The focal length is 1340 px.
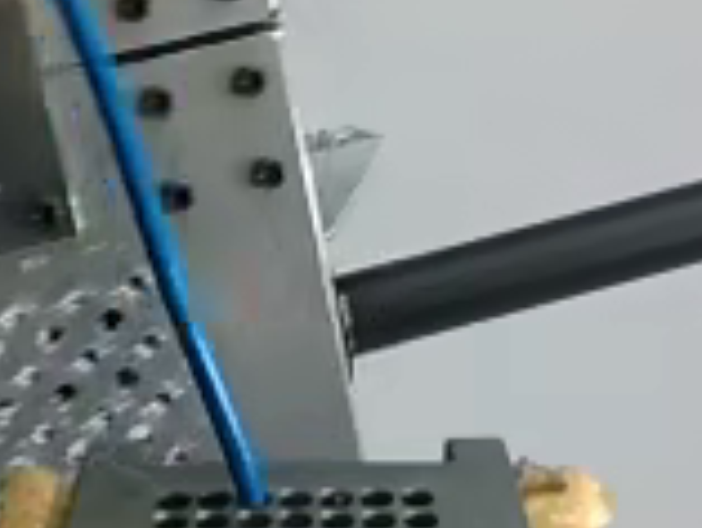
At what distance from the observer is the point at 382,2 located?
0.475m

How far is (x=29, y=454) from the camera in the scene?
0.429 meters

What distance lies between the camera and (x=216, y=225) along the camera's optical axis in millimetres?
431

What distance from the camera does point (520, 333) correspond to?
1.646 feet

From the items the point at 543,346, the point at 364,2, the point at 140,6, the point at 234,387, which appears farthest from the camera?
the point at 543,346

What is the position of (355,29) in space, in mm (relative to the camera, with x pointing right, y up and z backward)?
(1, 82, -476)

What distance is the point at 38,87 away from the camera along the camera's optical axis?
15.95 inches

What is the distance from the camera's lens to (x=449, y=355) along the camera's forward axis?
1.621 feet

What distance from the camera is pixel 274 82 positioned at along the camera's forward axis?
1.399ft

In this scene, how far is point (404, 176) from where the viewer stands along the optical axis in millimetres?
484

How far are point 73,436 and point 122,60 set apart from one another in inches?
4.78

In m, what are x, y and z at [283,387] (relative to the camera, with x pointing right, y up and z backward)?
(-0.022, -0.041, -0.446)

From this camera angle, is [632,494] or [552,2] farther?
[632,494]

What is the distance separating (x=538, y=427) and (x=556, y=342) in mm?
34

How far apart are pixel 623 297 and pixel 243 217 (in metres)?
0.162

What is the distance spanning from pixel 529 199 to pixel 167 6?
0.158 m

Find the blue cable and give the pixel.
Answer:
(122, 132)

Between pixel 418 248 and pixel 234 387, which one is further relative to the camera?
pixel 418 248
